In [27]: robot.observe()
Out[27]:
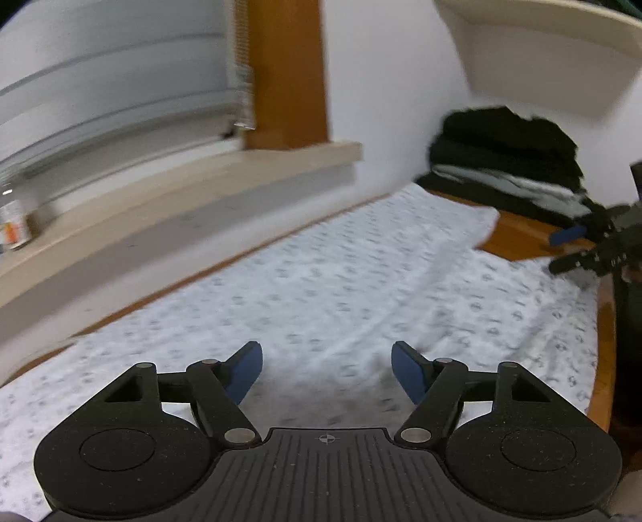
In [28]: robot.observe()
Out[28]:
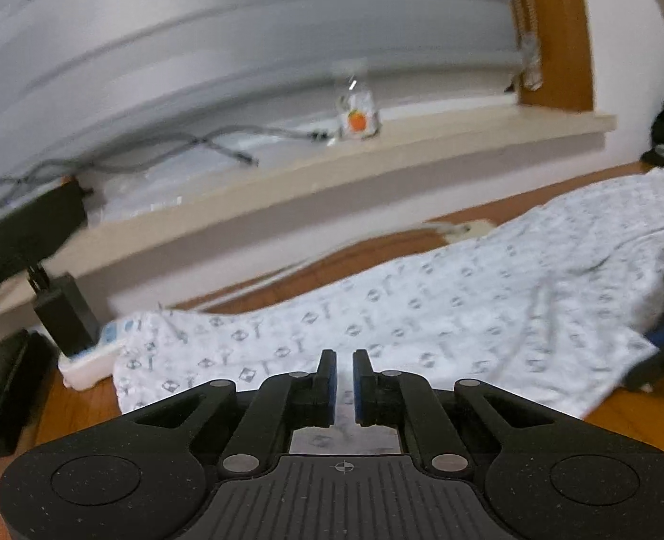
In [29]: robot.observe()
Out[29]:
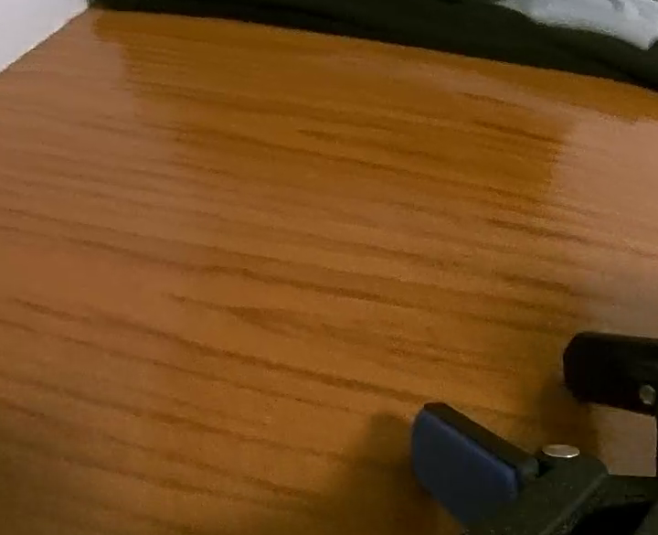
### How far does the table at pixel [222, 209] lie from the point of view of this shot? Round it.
About 22 cm.

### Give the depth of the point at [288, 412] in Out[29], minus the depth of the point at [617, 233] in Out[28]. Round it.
-15 cm.

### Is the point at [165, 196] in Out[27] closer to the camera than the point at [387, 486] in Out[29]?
No.

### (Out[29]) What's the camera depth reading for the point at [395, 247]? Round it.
About 22 cm.

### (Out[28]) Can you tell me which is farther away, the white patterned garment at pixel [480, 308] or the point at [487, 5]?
The point at [487, 5].

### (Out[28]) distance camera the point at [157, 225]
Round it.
About 29 cm.

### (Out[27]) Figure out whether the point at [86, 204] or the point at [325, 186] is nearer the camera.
The point at [86, 204].

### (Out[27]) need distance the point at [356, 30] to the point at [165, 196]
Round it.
About 37 cm.

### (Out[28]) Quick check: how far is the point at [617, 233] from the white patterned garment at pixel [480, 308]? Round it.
About 23 cm.

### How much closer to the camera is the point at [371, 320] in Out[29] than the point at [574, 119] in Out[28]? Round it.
19 cm.

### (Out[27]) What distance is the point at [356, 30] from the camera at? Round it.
About 36 cm.

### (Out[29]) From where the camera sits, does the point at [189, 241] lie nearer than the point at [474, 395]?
No.

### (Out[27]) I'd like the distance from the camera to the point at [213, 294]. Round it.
About 28 cm.

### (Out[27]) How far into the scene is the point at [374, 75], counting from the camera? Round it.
About 42 cm.

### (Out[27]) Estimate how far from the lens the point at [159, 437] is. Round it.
About 5 cm.

